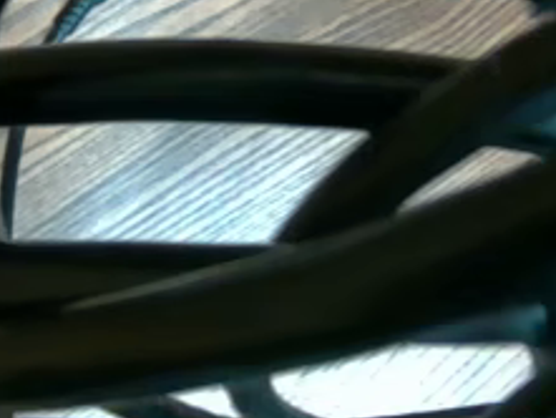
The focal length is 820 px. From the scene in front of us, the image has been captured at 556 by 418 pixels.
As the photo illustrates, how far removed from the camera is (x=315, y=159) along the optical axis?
309mm

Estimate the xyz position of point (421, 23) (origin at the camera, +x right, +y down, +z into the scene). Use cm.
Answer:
(5.4, -7.0, 30.6)

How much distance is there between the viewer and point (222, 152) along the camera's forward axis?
0.296 m

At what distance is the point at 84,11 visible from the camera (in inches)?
10.44

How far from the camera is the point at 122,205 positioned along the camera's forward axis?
29.0 cm

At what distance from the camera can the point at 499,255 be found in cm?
6.2

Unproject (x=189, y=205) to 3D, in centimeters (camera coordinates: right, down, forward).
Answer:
(-3.2, -0.2, 29.8)

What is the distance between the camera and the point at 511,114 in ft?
0.221

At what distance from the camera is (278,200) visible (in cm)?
30.9

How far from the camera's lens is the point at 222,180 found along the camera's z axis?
0.299m

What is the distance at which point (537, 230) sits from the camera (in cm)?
6.2
